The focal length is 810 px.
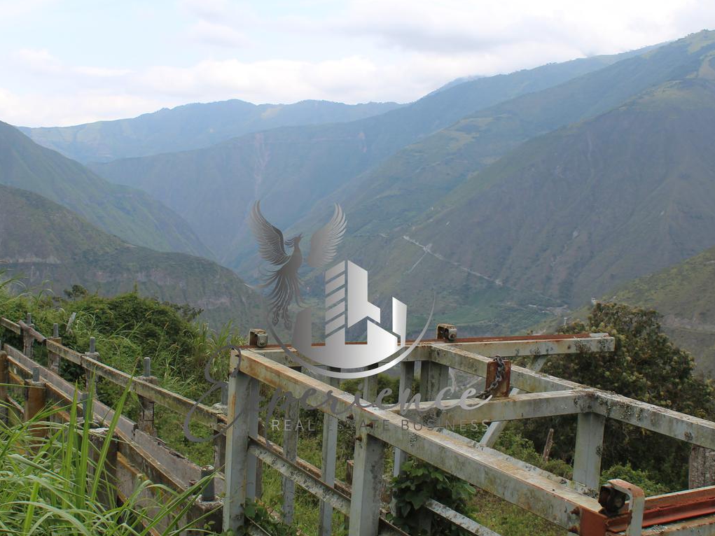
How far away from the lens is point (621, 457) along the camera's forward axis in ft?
32.6

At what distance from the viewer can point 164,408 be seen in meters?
8.66

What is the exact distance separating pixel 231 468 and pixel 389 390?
0.84 m

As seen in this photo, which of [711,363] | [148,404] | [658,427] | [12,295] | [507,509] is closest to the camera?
[658,427]

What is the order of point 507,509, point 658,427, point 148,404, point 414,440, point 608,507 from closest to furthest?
1. point 608,507
2. point 414,440
3. point 658,427
4. point 148,404
5. point 507,509

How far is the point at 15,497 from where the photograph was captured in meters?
2.88

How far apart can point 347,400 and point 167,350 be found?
915 cm

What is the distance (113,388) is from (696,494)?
7203 millimetres

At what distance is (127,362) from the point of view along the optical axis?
10559mm

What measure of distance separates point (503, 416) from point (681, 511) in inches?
46.4

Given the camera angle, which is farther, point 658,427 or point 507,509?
point 507,509

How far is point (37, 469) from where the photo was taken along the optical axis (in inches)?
126

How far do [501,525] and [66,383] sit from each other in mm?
3350

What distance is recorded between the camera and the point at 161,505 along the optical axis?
11.7 ft

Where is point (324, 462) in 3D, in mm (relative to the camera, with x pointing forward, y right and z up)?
(3570, -147, -861)

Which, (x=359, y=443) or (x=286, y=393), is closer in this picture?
(x=359, y=443)

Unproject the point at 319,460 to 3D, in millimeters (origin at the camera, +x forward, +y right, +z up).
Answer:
(7691, -364, -1841)

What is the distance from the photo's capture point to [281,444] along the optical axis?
7.84 m

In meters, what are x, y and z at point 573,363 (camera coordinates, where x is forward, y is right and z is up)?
(11.65, 3.07, -1.36)

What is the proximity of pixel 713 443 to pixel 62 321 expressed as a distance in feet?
32.2

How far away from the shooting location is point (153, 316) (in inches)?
503

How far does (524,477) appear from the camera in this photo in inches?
86.5

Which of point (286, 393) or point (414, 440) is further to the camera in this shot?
point (286, 393)
